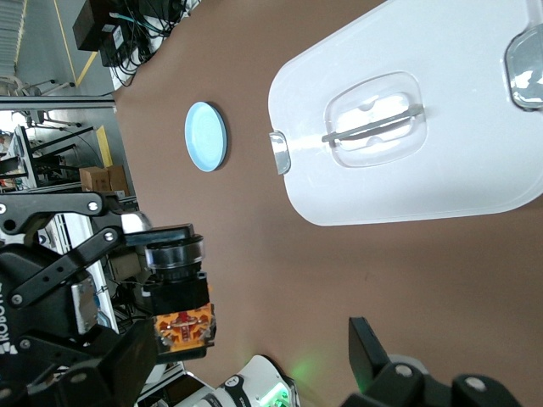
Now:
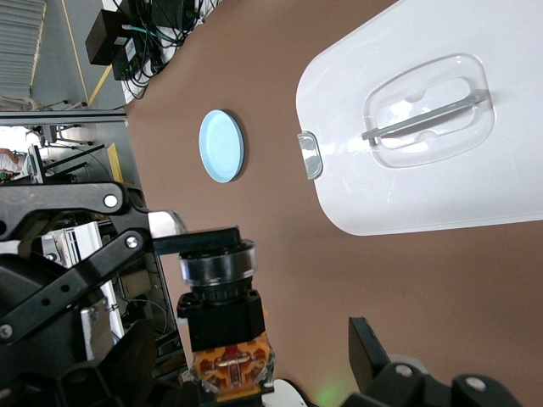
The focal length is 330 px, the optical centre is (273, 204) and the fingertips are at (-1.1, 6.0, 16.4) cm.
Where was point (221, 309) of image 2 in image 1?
[175, 285]
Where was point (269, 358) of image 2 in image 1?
[211, 321]
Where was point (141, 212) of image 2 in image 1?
[116, 214]
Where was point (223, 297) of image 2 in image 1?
[177, 277]
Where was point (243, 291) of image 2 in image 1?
[192, 272]
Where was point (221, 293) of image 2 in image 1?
[175, 274]
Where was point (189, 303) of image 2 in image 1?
[154, 282]
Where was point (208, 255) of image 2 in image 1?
[166, 246]
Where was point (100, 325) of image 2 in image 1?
[86, 296]
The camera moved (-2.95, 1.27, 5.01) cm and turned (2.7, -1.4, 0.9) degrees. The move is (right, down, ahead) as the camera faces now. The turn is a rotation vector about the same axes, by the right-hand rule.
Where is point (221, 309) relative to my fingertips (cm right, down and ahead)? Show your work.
In image 1: (175, 285)
Lens distortion: small
With the camera's turn undone = (175, 285) rotated by (-2.7, 1.4, -0.9) degrees = (184, 303)
Disparity in x = 184 - 221 = -37 px
Pixels from centre = 184 - 273 = -89 px
Depth = (focal length · move right - pixels from centre · move ahead) / disparity = (330 · (-2.95) - (-89) · 5.01) / (-37) = (-973.5 - (-445.89)) / (-37) = -527.61 / (-37) = 14.3 cm
Right of the camera = (x - centre x) · depth / focal length = (221 - 273) · 14.3 / 330 = -2.3 cm
Down from the camera = (y - centre y) · depth / focal length = (309 - 204) · 14.3 / 330 = 4.5 cm
From the fingertips = (right, down, depth) - fingertips = (-2.3, 4.5, 14.3) - (-1.1, 6.0, 16.4) = (-1.2, -1.5, -2.1) cm
Between the fingers? maybe
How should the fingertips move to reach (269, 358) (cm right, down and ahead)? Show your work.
In image 1: (211, 321)
Lens distortion: small
With the camera's turn undone = (211, 321) rotated by (-2.7, 1.4, -0.9) degrees = (220, 339)
Disparity in x = 220 - 269 = -49 px
Pixels from centre = 220 - 273 = -53 px
Depth = (focal length · move right - pixels from centre · move ahead) / disparity = (330 · (-2.95) - (-53) · 5.01) / (-49) = (-973.5 - (-265.53)) / (-49) = -707.97 / (-49) = 14.4 cm
Right of the camera = (x - centre x) · depth / focal length = (269 - 273) · 14.4 / 330 = -0.2 cm
Down from the camera = (y - centre y) · depth / focal length = (358 - 204) · 14.4 / 330 = 6.7 cm
From the fingertips = (right, down, depth) - fingertips = (-0.2, 6.7, 14.4) - (-1.1, 6.0, 16.4) = (0.9, 0.7, -2.0) cm
Between the fingers? yes
